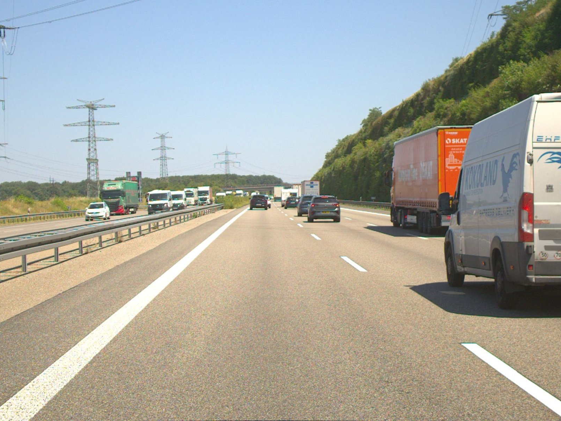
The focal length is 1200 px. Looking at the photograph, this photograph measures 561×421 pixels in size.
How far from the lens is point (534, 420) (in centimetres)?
822

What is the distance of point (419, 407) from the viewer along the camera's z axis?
8777 mm

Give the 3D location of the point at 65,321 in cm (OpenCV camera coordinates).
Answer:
(-260, 133, 1452)

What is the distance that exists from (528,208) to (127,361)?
5953mm

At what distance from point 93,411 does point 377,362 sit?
341 centimetres

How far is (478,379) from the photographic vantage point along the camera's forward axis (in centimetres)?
1013

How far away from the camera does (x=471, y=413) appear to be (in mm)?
8537

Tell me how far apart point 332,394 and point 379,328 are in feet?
15.3

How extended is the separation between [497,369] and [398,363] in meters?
0.95

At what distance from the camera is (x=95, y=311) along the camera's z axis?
15582 mm

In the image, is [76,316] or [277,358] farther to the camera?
[76,316]

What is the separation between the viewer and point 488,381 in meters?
10.0

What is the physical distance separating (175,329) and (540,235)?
4.33m

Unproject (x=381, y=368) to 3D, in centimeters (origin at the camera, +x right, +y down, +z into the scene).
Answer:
(90, 140, 1074)

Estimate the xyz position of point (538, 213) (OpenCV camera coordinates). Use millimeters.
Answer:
(3041, 30, 14180)

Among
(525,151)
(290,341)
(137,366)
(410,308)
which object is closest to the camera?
(137,366)

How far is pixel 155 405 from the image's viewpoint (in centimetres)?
870

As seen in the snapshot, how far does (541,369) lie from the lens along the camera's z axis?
10600 millimetres

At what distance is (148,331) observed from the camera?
1352cm

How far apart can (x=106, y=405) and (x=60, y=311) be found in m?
7.19

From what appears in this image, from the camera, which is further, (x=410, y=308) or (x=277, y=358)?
(x=410, y=308)

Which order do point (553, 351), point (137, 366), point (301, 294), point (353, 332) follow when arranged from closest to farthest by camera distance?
point (137, 366)
point (553, 351)
point (353, 332)
point (301, 294)

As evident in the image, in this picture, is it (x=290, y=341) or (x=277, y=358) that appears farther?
(x=290, y=341)
